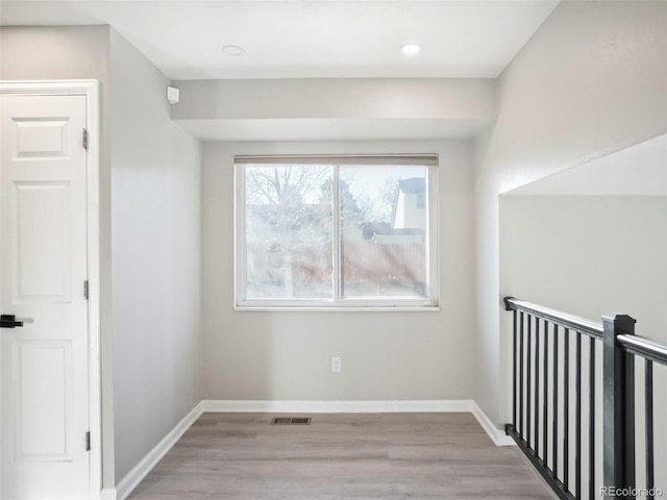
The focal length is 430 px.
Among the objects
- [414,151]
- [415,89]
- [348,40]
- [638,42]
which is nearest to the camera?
[638,42]

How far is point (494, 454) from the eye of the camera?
2.76 m

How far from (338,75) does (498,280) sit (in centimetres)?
176

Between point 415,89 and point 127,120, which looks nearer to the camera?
point 127,120

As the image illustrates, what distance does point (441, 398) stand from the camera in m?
3.52

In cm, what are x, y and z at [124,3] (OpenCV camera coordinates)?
(-100, -118, 204)

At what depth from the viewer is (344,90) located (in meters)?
2.93

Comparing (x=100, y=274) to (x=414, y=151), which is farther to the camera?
(x=414, y=151)

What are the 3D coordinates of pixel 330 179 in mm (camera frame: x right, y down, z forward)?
(-22, -600, 3627)

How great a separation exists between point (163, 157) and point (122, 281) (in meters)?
0.93

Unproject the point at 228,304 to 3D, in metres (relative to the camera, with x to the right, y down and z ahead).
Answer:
(-0.88, 0.46, 3.57)

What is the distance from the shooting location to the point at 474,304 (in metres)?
3.50

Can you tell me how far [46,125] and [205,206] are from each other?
1.46 meters

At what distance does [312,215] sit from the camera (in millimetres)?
3635

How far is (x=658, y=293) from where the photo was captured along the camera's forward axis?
3.02m

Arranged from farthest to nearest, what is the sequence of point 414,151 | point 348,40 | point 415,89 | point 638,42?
point 414,151 > point 415,89 > point 348,40 > point 638,42

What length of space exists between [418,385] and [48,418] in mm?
2562

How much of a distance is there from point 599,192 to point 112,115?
2.89 meters

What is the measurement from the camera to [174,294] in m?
2.98

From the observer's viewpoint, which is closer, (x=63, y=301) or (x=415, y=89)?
(x=63, y=301)

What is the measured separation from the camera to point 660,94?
1384mm

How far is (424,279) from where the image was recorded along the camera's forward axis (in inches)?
142

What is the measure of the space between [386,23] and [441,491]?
2532 millimetres
